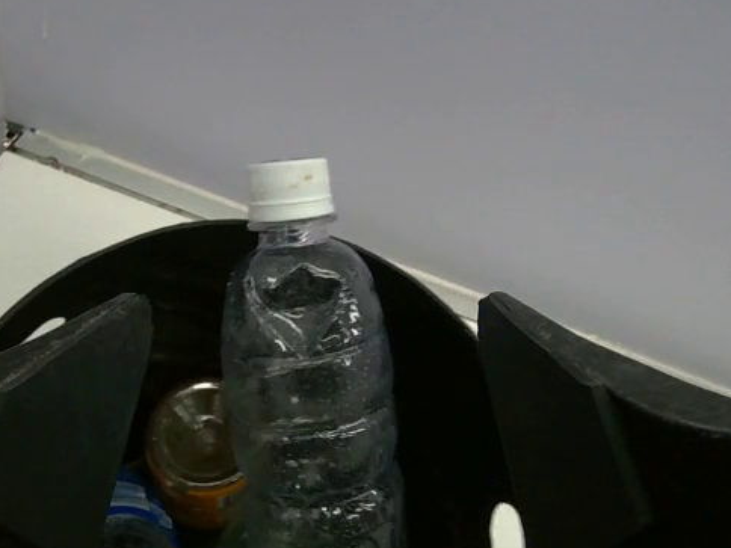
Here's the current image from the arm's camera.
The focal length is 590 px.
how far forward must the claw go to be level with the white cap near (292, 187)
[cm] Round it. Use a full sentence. The gripper's remaining advance to be level with the white cap near (292, 187) is 6 cm.
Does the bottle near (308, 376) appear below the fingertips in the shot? Yes.
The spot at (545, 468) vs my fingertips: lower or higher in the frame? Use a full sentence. In the frame, the spot at (545, 468) appears lower than the fingertips.
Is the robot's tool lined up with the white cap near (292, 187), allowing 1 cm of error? No
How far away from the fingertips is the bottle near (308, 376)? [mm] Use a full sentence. The distance from the fingertips to the bottle near (308, 376) is 56 mm.
